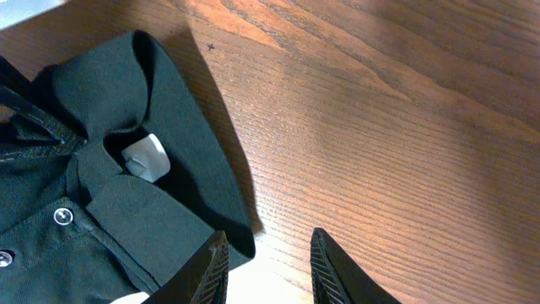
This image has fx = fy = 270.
How far does the TCP still need to travel forward to reach the level of the dark cloth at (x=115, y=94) (centimetres)? Reply in plain English.
Approx. 10.7 centimetres.
How far left or right of the fingertips is the dark cloth (centimetres)? Reply in plain English.
10.1 centimetres to the left, roughly.
